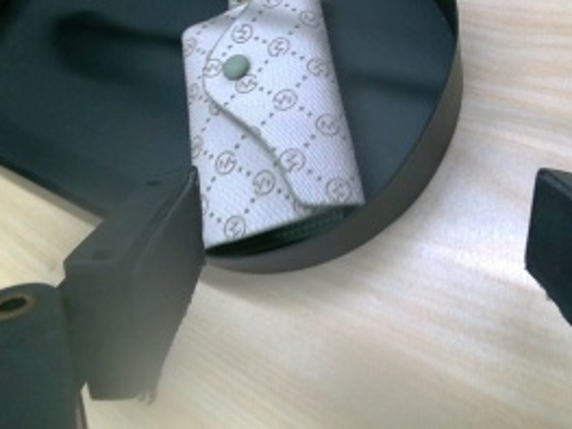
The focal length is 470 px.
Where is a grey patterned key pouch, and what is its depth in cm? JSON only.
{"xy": [275, 160], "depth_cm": 16.3}
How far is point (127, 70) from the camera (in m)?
0.238
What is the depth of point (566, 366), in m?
0.135
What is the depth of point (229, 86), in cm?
17.5
